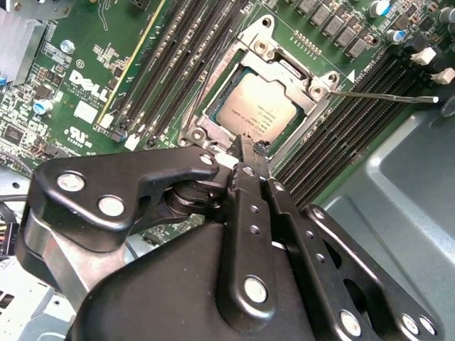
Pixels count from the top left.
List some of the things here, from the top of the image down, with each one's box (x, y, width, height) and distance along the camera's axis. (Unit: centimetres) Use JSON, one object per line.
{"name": "green motherboard", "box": [0, 0, 455, 205], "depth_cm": 18.2}
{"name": "silver heatsink", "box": [0, 9, 46, 76], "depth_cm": 15.9}
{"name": "cylindrical capacitor", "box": [386, 30, 19, 14], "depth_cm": 16.5}
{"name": "white connector", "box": [411, 47, 26, 19], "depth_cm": 16.1}
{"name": "white connector", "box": [431, 67, 24, 18], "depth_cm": 16.6}
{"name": "cylindrical capacitor", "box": [32, 99, 21, 17], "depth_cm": 18.2}

